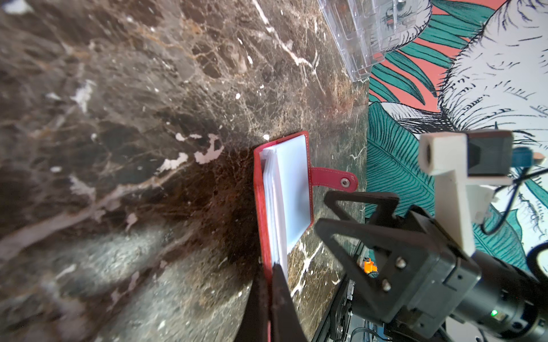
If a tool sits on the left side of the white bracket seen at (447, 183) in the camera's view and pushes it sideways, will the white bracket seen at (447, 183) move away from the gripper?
Yes.
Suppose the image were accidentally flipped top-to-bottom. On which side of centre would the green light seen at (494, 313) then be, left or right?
Right.
